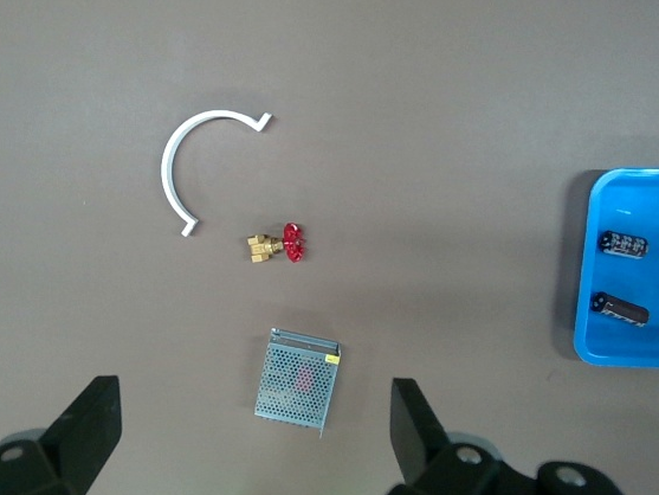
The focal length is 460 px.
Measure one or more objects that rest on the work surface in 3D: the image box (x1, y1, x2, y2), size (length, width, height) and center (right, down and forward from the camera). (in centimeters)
white curved plastic part: [161, 110, 272, 237], [19.3, 9.5, 2.3], [-17.1, -12.0, 60.1] cm

